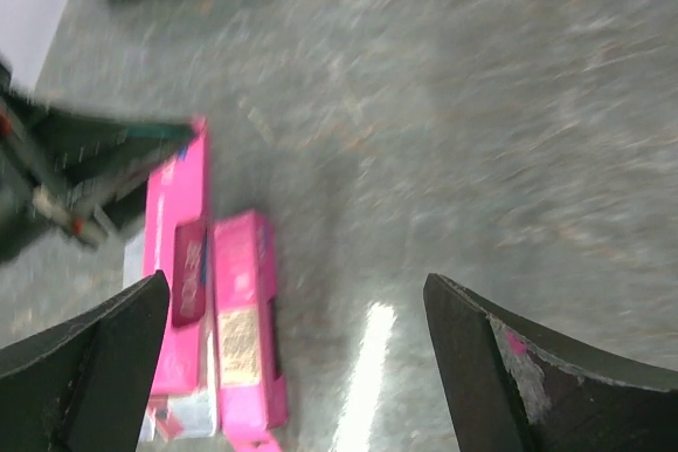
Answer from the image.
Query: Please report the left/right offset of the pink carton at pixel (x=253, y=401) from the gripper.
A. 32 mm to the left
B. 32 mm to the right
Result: A.
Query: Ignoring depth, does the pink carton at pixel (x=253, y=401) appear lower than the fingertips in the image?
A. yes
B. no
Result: A.
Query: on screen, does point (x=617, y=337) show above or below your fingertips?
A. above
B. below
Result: B.
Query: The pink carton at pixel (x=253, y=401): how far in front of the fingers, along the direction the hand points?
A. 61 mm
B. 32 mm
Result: B.
